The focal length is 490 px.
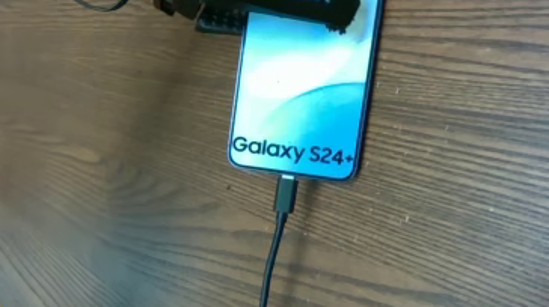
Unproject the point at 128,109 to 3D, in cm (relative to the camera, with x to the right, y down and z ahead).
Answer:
(-13.9, -4.2, 45.9)

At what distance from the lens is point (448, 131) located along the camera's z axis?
0.256m

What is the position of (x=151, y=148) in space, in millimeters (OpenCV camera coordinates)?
(-109, -4, 429)

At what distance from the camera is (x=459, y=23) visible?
0.847ft

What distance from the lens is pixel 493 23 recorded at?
0.247 m

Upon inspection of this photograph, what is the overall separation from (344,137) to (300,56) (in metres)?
0.056

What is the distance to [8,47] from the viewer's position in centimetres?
69.8

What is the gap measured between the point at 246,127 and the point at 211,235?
0.331ft

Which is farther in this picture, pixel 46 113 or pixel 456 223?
pixel 46 113

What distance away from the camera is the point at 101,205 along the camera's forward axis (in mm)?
480

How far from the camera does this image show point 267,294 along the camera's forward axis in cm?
31.5

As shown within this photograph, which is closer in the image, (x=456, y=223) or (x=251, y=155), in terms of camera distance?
(x=456, y=223)

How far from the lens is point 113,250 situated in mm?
458

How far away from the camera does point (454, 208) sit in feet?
0.819

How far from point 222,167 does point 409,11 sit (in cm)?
16.7

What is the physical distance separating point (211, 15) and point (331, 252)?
0.159 m

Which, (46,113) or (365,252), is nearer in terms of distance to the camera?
(365,252)

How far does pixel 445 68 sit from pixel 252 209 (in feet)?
0.506

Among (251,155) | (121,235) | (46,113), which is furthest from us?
(46,113)

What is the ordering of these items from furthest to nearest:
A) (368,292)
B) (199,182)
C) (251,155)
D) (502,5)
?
(199,182)
(251,155)
(368,292)
(502,5)

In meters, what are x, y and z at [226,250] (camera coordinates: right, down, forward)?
(-0.035, 0.071, 0.353)

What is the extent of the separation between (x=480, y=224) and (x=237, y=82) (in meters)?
0.164

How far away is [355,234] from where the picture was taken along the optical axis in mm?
285
